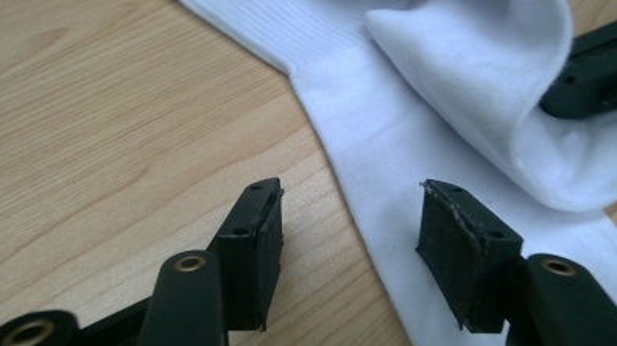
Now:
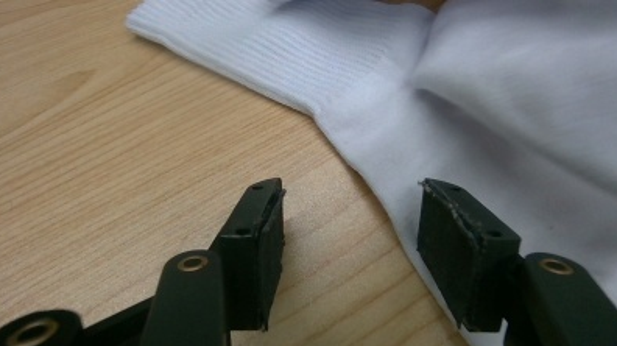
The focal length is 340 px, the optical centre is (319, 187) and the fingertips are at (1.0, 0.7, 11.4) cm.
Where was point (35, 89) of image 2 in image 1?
[11, 44]
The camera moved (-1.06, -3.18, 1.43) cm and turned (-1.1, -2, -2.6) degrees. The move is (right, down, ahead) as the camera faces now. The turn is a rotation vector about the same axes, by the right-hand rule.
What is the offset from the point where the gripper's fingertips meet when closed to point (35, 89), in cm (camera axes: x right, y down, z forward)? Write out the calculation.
In image 1: (11, 44)
Lens distortion: small
Without the rotation = (11, 44) rotated by (1.1, 2, 2.6) degrees = (36, 27)
Parallax in y = 27 - 89 = -62 px
Pixels from centre = 27 - 187 = -160 px
Depth = (focal length × move down - pixels from centre × move ahead) / parallax = (340 × (-3.18) - (-160) × 1.43) / (-62) = (-1081.2 - (-228.8)) / (-62) = -852.4 / (-62) = 13.7 cm
Right of the camera ≈ -11.6 cm
Down from the camera ≈ -4.0 cm
From the fingertips = (right, down, depth) - fingertips = (-11.6, -4.0, 13.7) - (1.0, 0.7, 11.4) = (-12.6, -4.7, 2.3) cm
Is that point where the fingertips would close? no
